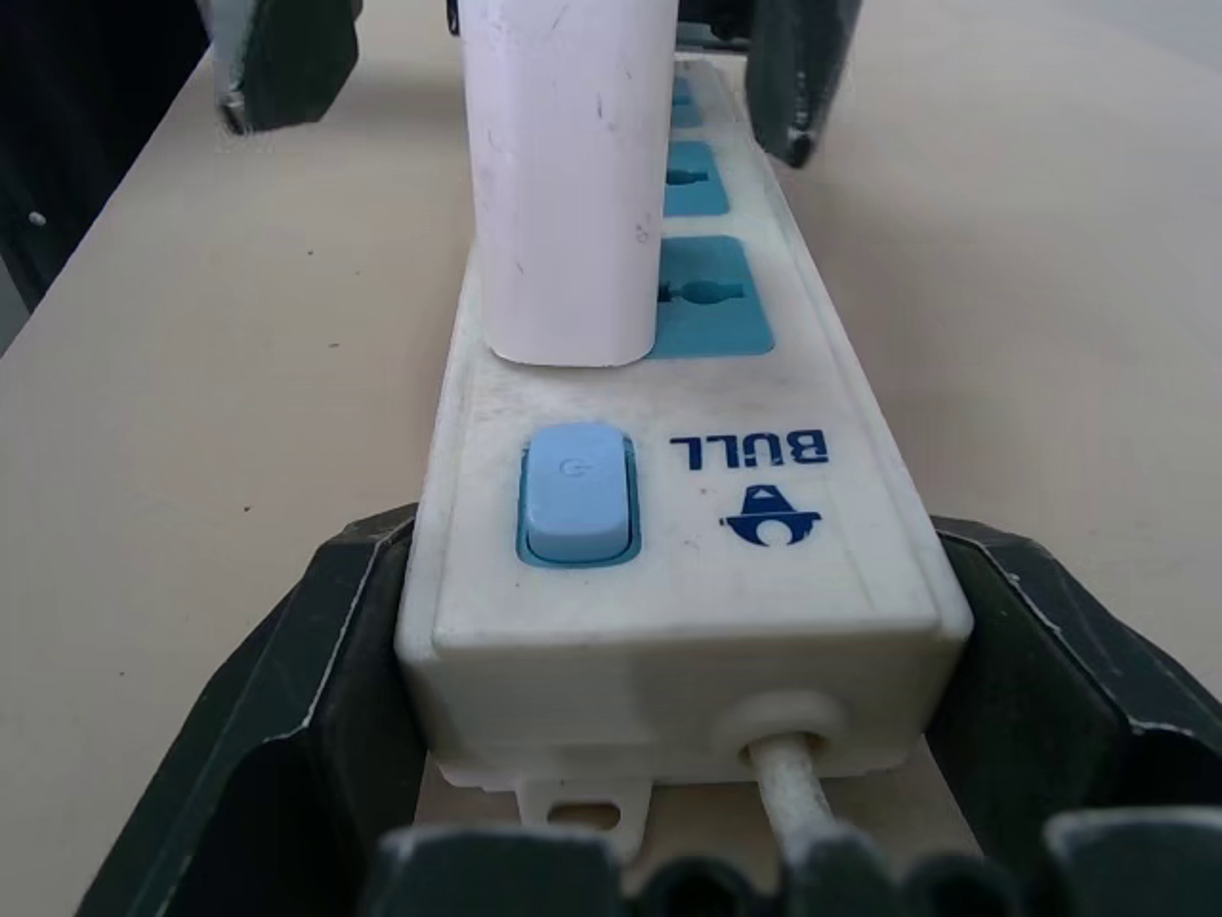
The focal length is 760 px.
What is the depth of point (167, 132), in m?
0.24
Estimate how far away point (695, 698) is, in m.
0.07
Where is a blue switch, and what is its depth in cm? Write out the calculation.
Location: (575, 493)
Opposite edges: (520, 494), (634, 494)
Span in pixels = 634 - 520 = 114 px
Real span ≈ 1.2 cm
Distance = focal length · real span / span in pixels = 760 · 1.2 / 114 = 8.0 cm
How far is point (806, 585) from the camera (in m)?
0.07
